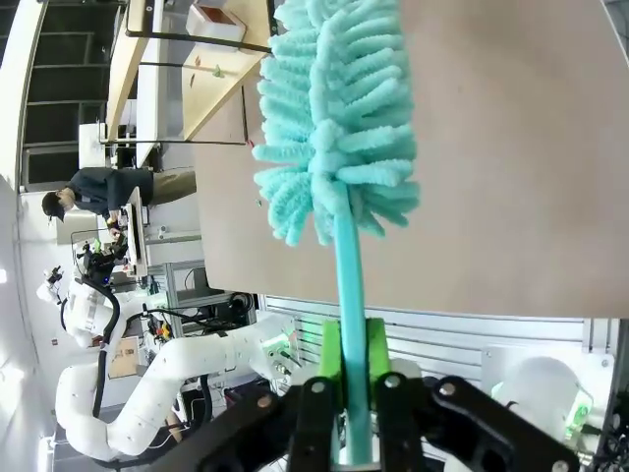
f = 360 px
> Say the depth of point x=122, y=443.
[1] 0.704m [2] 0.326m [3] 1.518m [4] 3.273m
1
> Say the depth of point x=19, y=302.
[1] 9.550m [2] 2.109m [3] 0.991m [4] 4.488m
4
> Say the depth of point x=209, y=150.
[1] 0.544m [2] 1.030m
2
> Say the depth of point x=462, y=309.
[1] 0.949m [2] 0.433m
2
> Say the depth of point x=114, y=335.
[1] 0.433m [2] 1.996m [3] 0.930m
3
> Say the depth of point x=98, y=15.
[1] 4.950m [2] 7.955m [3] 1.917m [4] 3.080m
1
